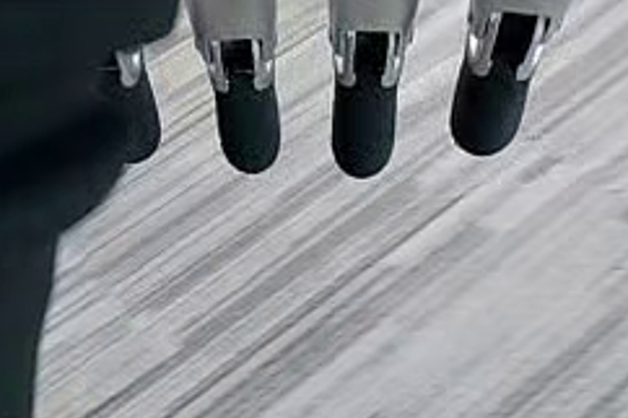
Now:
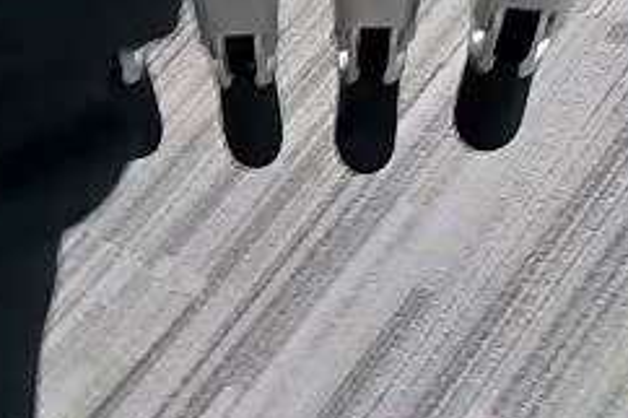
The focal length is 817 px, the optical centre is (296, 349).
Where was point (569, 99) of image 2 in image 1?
[570, 267]
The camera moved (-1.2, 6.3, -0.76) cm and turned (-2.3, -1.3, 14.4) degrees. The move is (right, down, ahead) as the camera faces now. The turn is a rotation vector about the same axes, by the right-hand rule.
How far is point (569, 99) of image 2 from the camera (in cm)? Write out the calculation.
Same point in image 1: (570, 267)
Lens distortion: small
Without the rotation = (570, 267) rotated by (2.3, 1.3, -14.4) degrees = (559, 164)
Parallax in y = 164 - 99 = 65 px
Pixels from centre = 164 - 349 = -185 px
Depth = (focal length * move down - pixels from centre * move ahead) / parallax = (817 * 6.3 - (-185) * (-0.76)) / 65 = (5147.1 - 140.6) / 65 = 5006.5 / 65 = 77.0 cm
